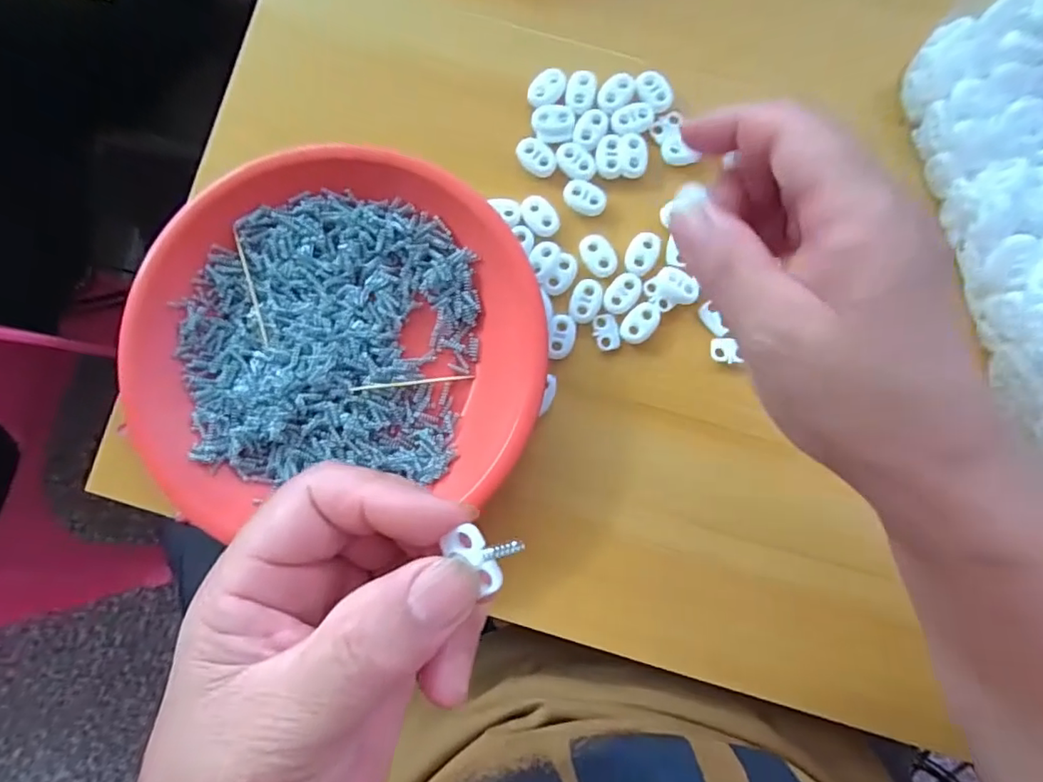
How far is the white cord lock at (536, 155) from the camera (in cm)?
28.7
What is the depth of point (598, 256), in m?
0.278
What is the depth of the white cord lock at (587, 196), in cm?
28.3
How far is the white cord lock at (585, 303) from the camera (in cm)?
27.8
